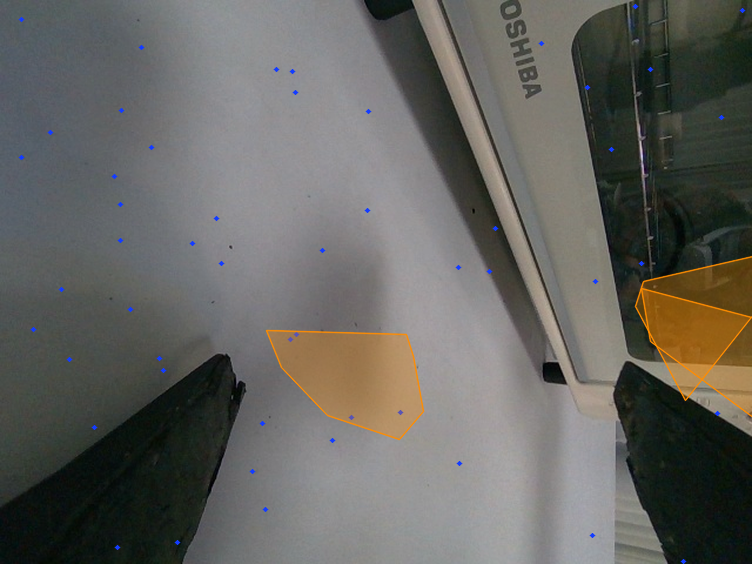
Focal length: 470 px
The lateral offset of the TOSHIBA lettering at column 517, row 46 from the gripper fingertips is 0.039 m right.
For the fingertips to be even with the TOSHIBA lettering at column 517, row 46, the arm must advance 0.099 m.
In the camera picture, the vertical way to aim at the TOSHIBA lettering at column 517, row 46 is up.
